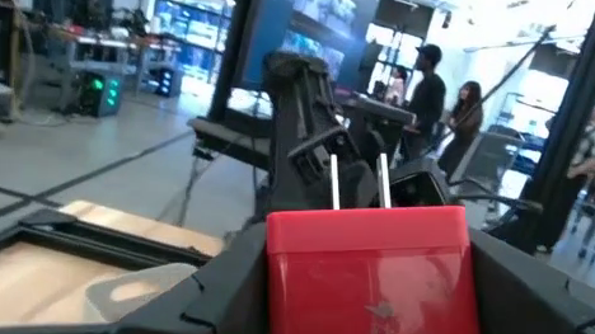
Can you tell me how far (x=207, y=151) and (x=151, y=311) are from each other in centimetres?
108.4

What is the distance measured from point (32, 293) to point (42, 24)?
14.566 feet

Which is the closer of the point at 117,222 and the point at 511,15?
the point at 117,222

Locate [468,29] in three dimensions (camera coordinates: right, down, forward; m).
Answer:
(2.136, -1.713, 4.986)

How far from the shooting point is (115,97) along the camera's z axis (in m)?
4.778

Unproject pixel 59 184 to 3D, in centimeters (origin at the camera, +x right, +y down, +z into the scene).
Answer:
(-157.0, 11.9, 281.9)

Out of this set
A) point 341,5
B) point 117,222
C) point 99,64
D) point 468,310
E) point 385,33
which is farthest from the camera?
point 385,33

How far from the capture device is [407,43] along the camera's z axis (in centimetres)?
517.9

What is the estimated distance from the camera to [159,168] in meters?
3.639

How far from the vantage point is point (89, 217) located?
0.752 metres

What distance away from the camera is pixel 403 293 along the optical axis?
81 millimetres

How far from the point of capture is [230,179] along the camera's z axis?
147.88 inches

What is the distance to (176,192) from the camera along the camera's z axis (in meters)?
3.220

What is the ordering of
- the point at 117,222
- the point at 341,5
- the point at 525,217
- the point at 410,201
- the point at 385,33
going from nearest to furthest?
the point at 410,201
the point at 525,217
the point at 117,222
the point at 341,5
the point at 385,33

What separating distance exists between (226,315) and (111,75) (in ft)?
16.786

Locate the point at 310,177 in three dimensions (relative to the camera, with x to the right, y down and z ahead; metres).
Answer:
(0.011, 0.008, 0.337)

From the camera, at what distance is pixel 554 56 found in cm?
464.6

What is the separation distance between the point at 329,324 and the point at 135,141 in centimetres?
444.9

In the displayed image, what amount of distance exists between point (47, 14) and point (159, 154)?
188.9 cm

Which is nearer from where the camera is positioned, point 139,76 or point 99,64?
point 99,64

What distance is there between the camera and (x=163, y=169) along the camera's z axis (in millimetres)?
3633

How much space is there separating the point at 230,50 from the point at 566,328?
1.021m

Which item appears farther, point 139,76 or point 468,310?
point 139,76
